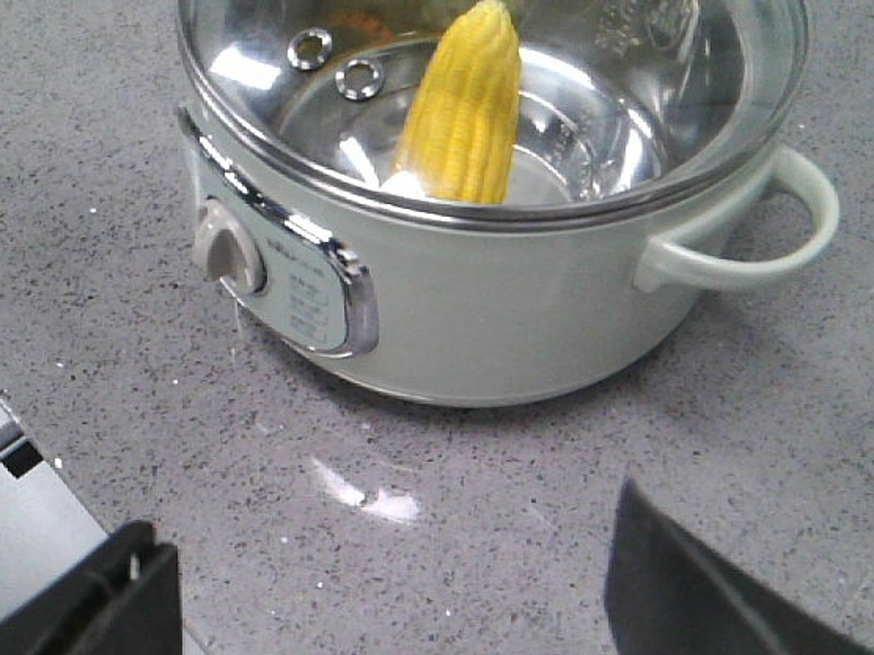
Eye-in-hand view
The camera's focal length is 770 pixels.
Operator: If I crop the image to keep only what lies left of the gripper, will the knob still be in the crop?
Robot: Yes.
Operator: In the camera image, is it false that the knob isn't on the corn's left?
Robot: Yes.
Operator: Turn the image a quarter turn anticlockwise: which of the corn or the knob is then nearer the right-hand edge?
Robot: The knob.
